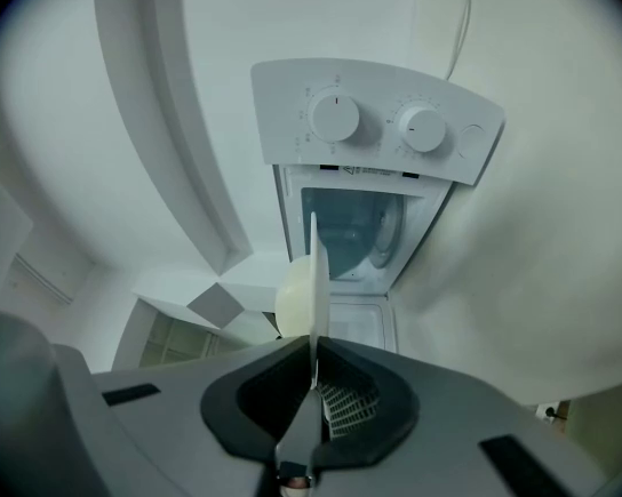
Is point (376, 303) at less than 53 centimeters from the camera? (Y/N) Y
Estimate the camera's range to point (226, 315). 102.1 centimeters, roughly.
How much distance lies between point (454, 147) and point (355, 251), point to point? 42.8 centimeters or so.
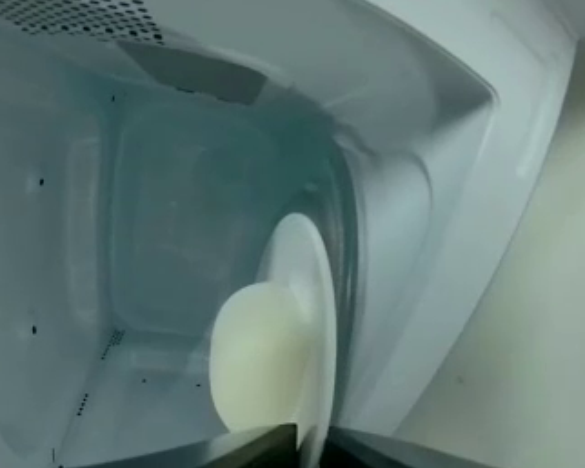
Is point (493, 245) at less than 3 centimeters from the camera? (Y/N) N
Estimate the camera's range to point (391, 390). 9.2 centimeters, roughly.
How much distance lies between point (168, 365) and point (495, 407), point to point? 34.7 centimeters or so.
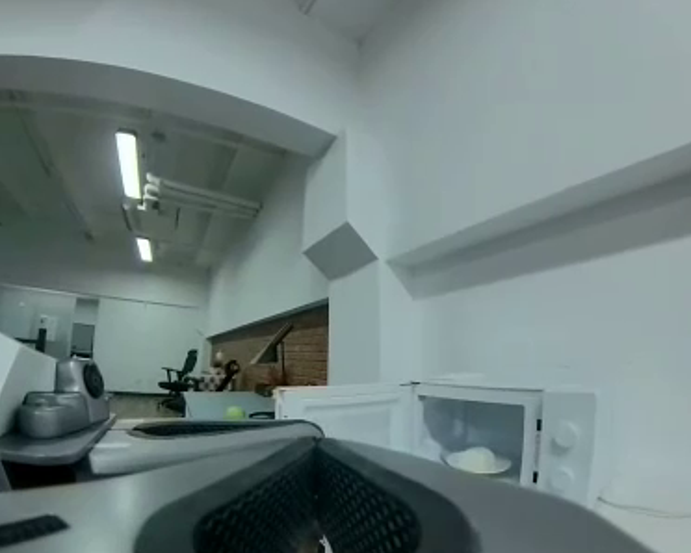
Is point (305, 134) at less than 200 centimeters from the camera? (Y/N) Y
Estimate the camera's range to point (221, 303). 430.3 centimeters, roughly.
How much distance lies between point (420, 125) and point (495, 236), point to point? 57.0 centimeters or so.
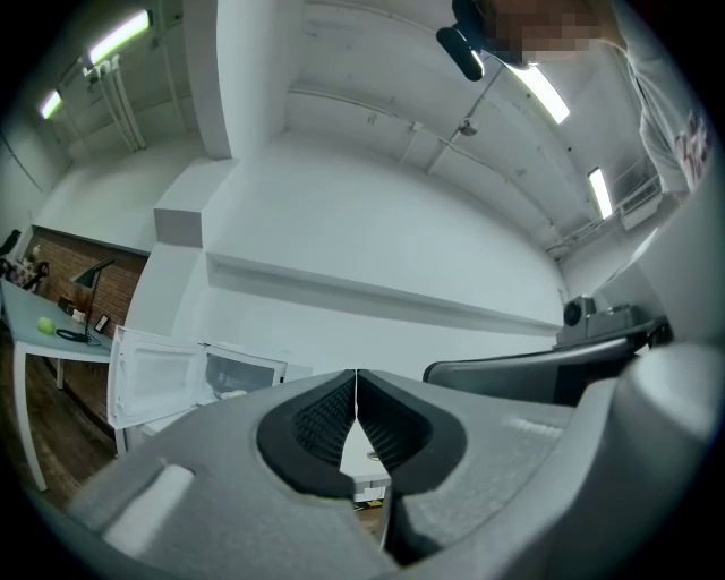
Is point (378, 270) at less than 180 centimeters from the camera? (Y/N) Y
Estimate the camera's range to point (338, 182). 125.3 centimeters, roughly.
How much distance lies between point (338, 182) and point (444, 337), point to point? 148.6 centimeters or so.
